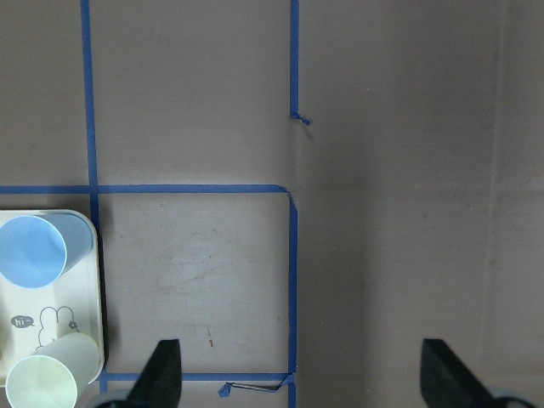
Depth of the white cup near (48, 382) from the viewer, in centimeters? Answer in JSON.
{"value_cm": 46.3}
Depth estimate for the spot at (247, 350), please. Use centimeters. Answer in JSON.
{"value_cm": 49.3}
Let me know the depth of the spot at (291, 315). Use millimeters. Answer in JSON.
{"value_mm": 489}
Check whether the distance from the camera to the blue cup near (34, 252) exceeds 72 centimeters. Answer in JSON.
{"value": false}
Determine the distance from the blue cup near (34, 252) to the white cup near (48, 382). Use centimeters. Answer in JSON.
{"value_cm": 15.8}
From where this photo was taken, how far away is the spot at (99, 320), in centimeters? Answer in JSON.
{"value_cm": 48.2}
